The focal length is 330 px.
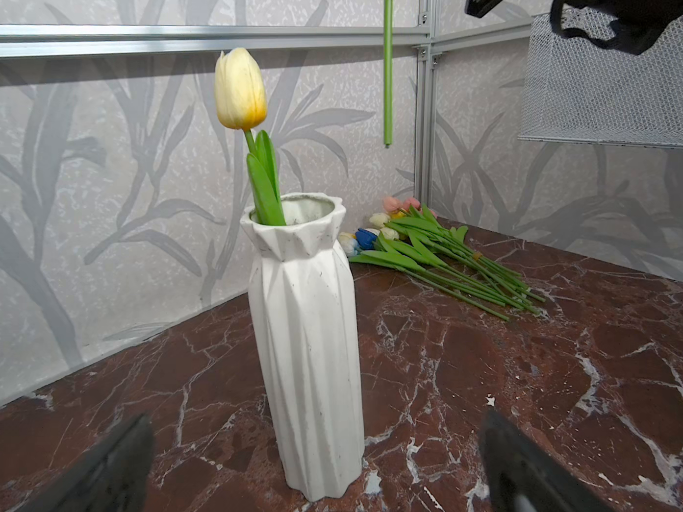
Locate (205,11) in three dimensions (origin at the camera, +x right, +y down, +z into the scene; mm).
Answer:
(-204, -343, 465)

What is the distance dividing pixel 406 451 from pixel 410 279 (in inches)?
12.13

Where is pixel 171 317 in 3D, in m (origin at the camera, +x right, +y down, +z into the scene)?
(-0.299, 0.101, 0.558)

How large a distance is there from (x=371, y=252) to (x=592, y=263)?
0.383 metres

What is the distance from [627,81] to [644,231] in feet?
0.786

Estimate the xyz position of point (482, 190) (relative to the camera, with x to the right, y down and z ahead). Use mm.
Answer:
(327, -146, 799)

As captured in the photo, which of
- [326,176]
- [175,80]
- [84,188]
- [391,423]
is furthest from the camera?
[326,176]

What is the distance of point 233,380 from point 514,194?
0.673 meters

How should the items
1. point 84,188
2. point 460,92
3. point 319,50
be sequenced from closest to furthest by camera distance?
point 84,188, point 319,50, point 460,92

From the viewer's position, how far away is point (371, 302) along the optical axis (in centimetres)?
55.0

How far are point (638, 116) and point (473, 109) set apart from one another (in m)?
0.287

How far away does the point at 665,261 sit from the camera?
60.7cm

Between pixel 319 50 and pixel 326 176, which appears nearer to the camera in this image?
pixel 319 50

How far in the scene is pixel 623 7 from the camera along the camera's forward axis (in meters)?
0.218

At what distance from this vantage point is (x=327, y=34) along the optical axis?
1.865 ft

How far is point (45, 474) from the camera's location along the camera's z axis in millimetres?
321

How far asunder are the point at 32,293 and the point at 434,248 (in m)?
0.659

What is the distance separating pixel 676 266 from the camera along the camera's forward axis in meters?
0.599

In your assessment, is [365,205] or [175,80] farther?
[365,205]

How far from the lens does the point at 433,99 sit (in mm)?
812

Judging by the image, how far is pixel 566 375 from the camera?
407mm

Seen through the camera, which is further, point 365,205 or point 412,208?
point 365,205

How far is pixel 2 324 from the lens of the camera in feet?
1.335
